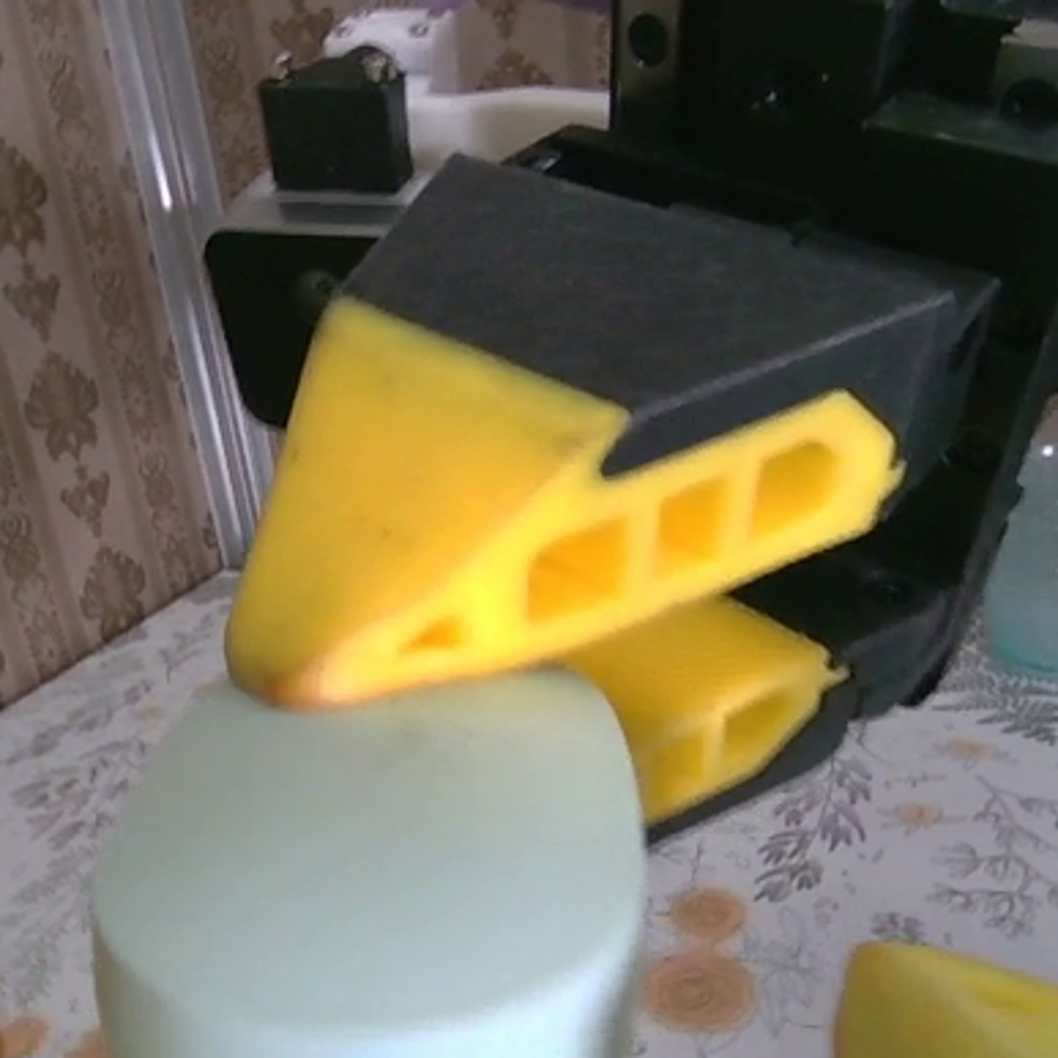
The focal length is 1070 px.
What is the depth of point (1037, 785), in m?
0.432
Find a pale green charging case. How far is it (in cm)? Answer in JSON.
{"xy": [370, 977], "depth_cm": 6.6}
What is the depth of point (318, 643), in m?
0.092
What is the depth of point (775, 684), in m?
0.124
